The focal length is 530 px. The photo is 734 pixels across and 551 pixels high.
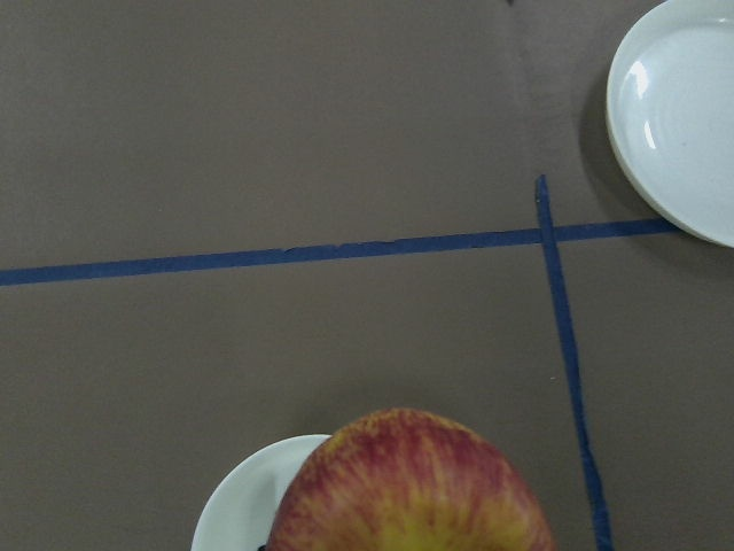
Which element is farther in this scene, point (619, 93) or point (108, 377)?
point (619, 93)

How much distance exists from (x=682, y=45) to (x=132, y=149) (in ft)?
1.24

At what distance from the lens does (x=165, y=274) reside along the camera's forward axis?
1.093ft

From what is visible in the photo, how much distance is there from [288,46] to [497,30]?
145 mm

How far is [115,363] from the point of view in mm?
322

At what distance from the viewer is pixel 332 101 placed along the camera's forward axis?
35.9 cm

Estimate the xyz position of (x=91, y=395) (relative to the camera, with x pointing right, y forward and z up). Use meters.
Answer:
(-0.165, 0.319, -0.070)

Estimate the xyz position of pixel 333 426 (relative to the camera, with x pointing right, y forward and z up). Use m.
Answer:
(-0.020, 0.316, -0.087)

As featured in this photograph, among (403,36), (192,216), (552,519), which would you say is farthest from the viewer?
(403,36)

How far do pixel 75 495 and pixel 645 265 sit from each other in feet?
1.22

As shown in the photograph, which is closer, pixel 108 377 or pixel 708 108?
pixel 108 377

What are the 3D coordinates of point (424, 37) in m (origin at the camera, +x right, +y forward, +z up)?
(0.040, 0.370, 0.167)

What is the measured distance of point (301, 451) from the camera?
290 mm

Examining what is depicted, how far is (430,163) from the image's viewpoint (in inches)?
13.80

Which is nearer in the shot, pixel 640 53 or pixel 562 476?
pixel 562 476

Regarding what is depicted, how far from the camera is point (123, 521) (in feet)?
1.00

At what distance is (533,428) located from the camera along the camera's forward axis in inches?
12.48

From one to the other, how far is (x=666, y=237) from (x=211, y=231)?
29.2cm

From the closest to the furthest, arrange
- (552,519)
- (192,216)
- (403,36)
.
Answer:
(552,519) < (192,216) < (403,36)

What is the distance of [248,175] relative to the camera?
1.139 ft

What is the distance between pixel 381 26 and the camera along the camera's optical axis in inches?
14.60

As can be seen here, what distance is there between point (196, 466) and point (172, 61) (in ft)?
0.87

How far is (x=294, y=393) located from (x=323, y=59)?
0.22 m
